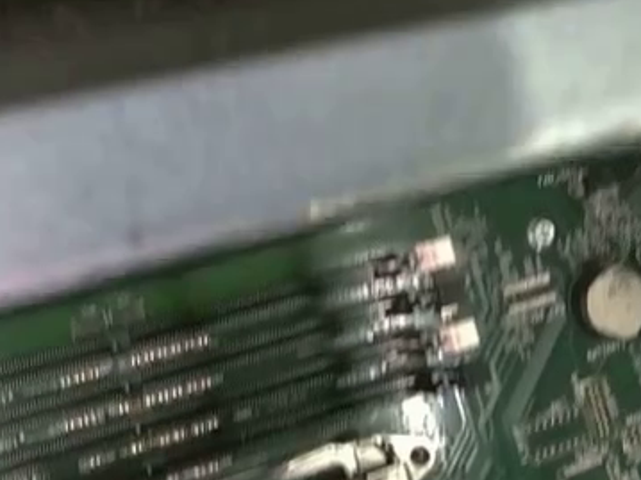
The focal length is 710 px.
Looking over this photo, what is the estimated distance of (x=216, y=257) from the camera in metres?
0.177

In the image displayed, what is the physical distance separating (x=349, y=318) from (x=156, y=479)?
2.48 inches

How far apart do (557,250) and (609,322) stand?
2.4 cm

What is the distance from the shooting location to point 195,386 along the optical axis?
17.2cm

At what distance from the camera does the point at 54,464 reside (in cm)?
16.2

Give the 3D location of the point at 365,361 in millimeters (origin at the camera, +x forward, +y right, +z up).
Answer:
(184, 11, -32)

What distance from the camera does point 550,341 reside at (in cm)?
20.2

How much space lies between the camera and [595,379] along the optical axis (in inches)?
8.04

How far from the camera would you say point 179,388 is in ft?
0.562

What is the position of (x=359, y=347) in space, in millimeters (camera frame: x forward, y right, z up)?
(184, 10, -28)

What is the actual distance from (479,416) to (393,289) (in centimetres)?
4.3

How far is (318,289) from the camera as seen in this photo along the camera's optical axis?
0.602 feet

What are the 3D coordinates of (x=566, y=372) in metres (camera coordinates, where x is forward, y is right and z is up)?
(0.202, 0.069, -0.037)

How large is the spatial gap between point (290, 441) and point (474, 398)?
2.07 inches

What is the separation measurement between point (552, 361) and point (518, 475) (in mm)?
33

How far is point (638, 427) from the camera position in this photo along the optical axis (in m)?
0.206

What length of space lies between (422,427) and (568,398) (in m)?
0.045

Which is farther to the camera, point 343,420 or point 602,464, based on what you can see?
point 602,464

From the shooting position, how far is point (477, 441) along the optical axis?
0.192m

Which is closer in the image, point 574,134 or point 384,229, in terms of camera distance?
point 574,134

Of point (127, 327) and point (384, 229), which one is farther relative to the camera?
point (384, 229)
